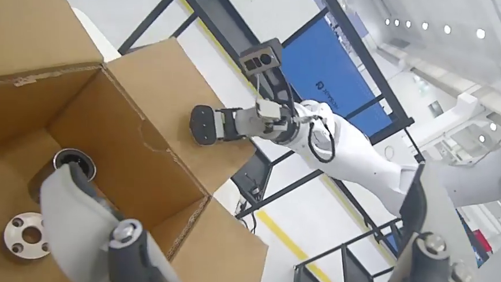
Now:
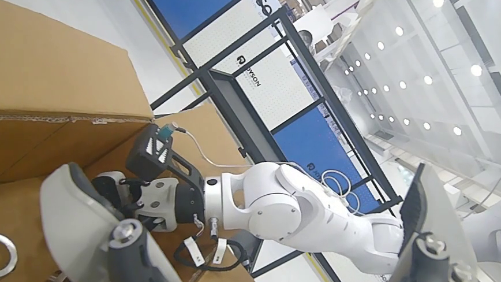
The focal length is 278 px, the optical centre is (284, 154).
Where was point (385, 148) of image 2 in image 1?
[401, 57]
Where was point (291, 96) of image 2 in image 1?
[294, 7]
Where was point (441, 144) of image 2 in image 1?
[461, 50]
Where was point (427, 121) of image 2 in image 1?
[448, 23]
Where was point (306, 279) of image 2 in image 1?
[319, 201]
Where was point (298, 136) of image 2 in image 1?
[304, 53]
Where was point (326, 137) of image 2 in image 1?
[335, 52]
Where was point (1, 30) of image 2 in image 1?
out of view
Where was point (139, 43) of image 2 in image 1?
out of view
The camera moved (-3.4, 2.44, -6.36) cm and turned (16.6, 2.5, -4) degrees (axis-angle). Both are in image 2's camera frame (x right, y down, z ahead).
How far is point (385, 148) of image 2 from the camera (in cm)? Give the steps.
Match in image 1: (401, 57)
Lens distortion: small
Without the rotation = (401, 57) rotated by (-16.6, -2.5, 4) degrees = (385, 149)
Disparity in y = 149 - 148 = 1 px, too small to triangulate
Estimated depth ≈ 607.7 cm
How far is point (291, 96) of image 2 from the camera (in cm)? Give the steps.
Match in image 1: (294, 7)
Lens distortion: small
Without the rotation = (294, 7) rotated by (-16.6, -2.5, 4) degrees = (288, 99)
Disparity in x = 288 - 291 = -3 px, too small to triangulate
Estimated depth ≈ 301.9 cm
